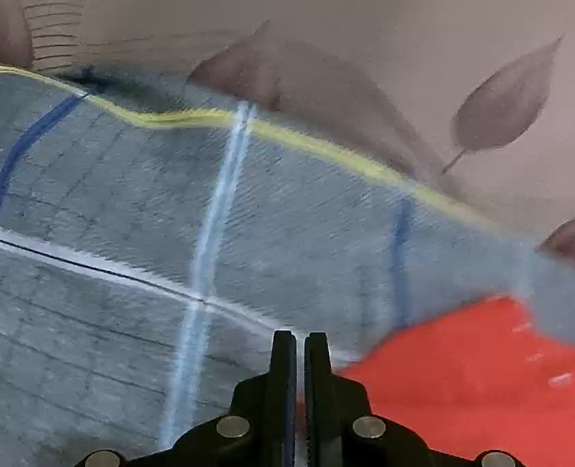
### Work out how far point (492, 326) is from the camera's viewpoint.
8.4 in

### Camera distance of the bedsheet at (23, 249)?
5.8 in

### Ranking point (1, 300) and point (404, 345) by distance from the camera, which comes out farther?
point (404, 345)

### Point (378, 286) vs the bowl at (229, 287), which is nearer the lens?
not in frame

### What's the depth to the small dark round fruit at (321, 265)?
can't see any small dark round fruit

